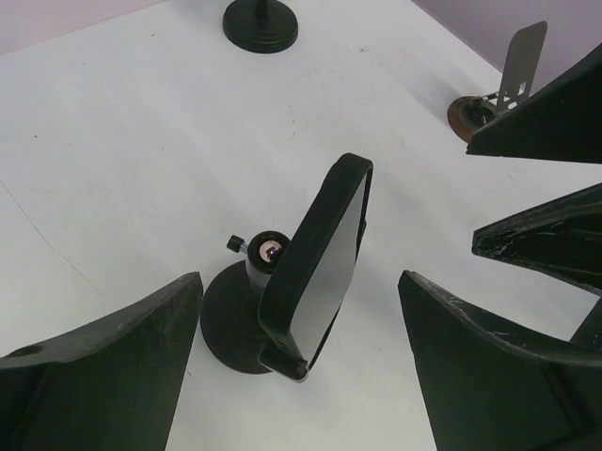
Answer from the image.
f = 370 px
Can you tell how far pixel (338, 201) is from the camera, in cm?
13.7cm
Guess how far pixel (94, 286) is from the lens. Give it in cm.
35.5cm
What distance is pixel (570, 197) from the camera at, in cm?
14.4cm
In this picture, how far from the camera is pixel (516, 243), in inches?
6.3in
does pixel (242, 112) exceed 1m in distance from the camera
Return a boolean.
false
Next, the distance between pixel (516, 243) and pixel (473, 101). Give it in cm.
44.0cm
